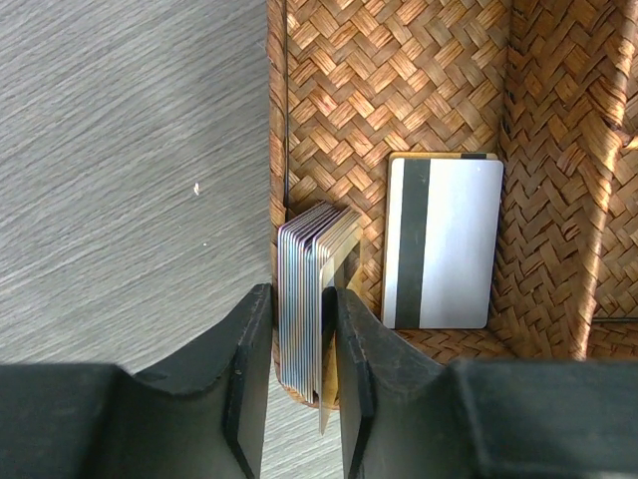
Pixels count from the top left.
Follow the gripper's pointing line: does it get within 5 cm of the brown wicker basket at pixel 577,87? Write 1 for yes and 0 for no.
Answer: 0
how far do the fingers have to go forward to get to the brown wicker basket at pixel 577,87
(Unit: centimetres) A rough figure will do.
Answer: 6 cm
